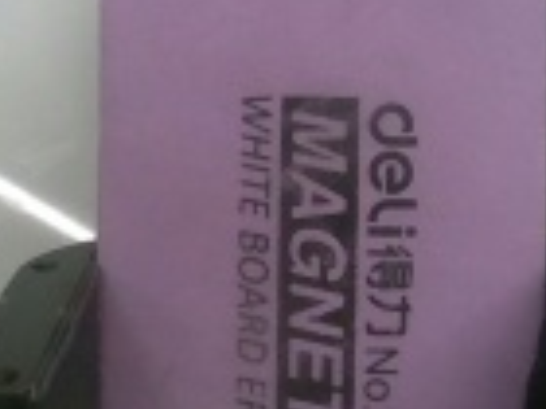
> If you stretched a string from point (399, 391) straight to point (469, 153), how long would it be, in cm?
2.6 cm
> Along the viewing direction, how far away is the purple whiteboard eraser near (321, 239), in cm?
8.9 cm
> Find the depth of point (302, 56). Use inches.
3.5 in
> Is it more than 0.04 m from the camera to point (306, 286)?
yes
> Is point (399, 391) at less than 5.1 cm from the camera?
no
